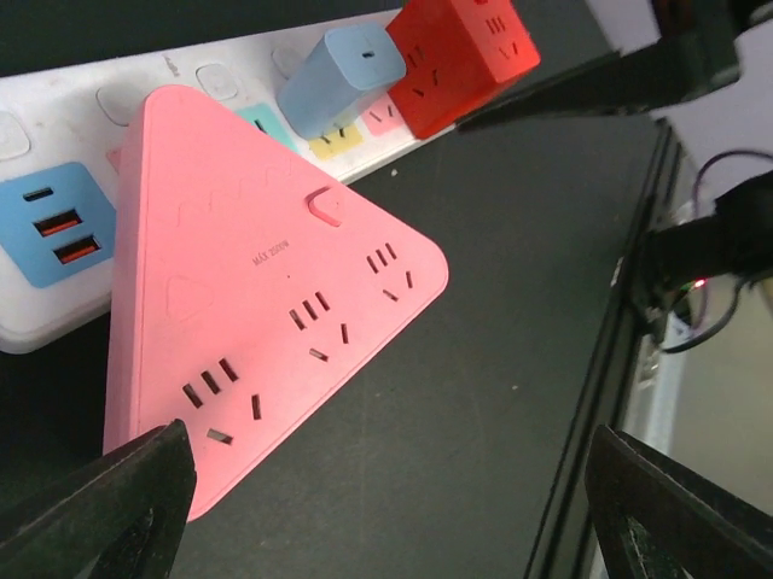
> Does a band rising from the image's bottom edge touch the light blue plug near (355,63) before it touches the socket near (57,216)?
No.
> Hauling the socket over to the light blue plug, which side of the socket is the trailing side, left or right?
Left.
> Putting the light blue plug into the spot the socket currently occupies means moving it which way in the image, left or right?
Left.
